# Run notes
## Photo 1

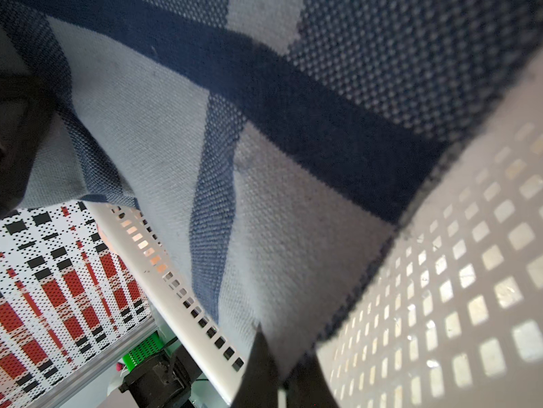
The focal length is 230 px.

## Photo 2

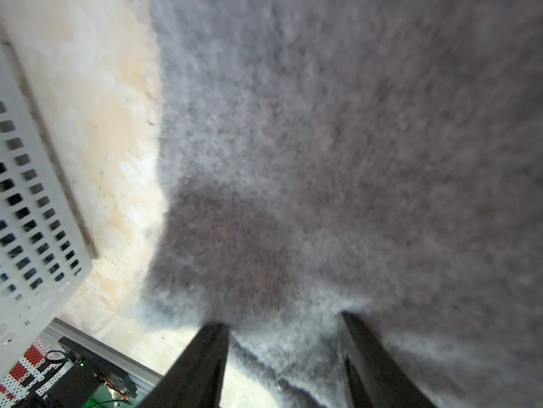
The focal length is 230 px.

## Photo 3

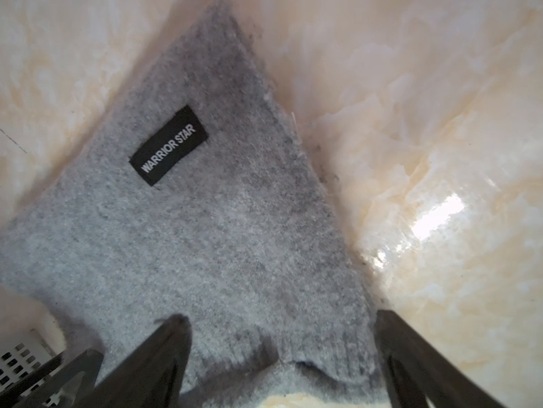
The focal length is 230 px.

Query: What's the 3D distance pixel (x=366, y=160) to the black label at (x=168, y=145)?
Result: ~123 millimeters
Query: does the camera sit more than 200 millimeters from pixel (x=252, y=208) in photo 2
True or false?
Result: false
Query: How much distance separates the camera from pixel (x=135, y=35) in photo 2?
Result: ~85 millimeters
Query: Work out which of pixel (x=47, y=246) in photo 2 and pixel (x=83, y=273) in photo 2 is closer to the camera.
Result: pixel (x=47, y=246) in photo 2
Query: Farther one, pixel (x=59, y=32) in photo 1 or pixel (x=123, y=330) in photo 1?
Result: pixel (x=123, y=330) in photo 1
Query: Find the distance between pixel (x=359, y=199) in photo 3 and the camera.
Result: ~147 millimeters
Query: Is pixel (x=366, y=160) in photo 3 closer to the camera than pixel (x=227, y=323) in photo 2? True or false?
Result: false
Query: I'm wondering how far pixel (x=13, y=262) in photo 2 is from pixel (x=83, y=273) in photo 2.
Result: ~69 millimeters
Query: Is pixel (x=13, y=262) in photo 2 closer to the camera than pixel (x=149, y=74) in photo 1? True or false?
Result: false
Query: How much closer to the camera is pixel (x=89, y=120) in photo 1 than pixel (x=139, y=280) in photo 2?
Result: 75 millimeters
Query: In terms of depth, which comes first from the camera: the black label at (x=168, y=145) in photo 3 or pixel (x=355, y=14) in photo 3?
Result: pixel (x=355, y=14) in photo 3
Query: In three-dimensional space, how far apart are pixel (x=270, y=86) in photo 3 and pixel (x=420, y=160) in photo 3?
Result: ~98 millimeters
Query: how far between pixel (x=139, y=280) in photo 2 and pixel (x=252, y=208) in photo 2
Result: ~171 millimeters
